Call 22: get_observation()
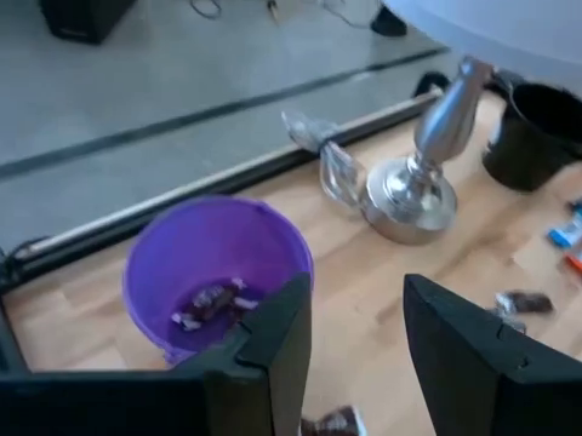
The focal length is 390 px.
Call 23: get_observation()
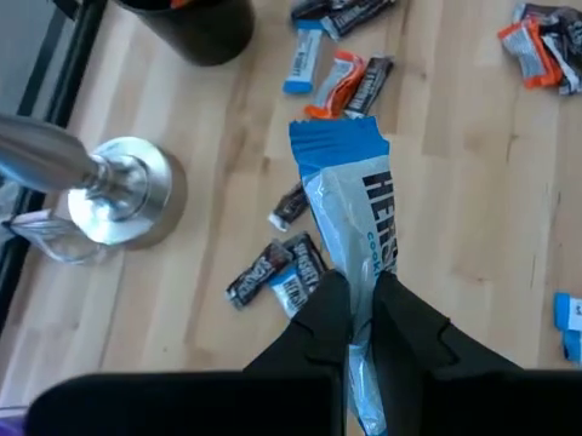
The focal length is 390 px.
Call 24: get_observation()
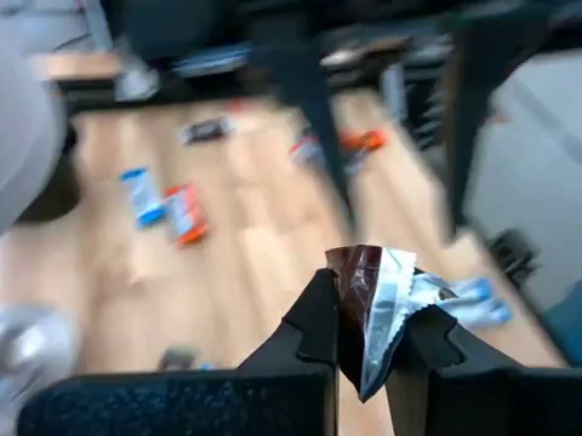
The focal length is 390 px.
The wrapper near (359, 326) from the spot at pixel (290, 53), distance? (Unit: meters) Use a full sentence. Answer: The estimated distance from the spot at pixel (290, 53) to the wrapper near (359, 326) is 0.09 m.
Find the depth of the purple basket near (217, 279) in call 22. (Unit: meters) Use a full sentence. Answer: The purple basket near (217, 279) in call 22 lies at roughly 0.43 m from the camera.
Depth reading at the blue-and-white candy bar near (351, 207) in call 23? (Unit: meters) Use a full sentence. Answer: The picture puts the blue-and-white candy bar near (351, 207) in call 23 at a depth of 0.10 m.
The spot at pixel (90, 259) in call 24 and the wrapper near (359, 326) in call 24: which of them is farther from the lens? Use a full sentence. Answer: For the spot at pixel (90, 259) in call 24 versus the wrapper near (359, 326) in call 24, the deeper object is the spot at pixel (90, 259) in call 24.
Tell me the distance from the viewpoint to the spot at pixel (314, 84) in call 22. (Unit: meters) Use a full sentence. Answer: The spot at pixel (314, 84) in call 22 lies at roughly 2.22 m from the camera.
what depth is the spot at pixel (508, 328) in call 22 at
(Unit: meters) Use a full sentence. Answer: The camera's distance to the spot at pixel (508, 328) in call 22 comes out to 0.07 m.
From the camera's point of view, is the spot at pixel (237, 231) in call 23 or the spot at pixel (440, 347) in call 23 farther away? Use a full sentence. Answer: Given the spot at pixel (440, 347) in call 23 and the spot at pixel (237, 231) in call 23, the farther one from the lens is the spot at pixel (237, 231) in call 23.
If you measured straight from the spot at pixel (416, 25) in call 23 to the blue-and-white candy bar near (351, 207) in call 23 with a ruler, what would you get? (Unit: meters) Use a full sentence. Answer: The segment joining the spot at pixel (416, 25) in call 23 and the blue-and-white candy bar near (351, 207) in call 23 has a length of 0.43 m.
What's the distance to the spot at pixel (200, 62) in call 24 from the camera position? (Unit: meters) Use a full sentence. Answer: In camera coordinates, the spot at pixel (200, 62) in call 24 has a depth of 0.16 m.
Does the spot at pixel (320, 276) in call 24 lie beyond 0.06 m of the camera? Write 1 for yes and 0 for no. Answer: 1
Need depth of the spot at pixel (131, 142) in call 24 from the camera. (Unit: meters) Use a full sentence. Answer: The distance from the camera to the spot at pixel (131, 142) in call 24 is 0.61 m.
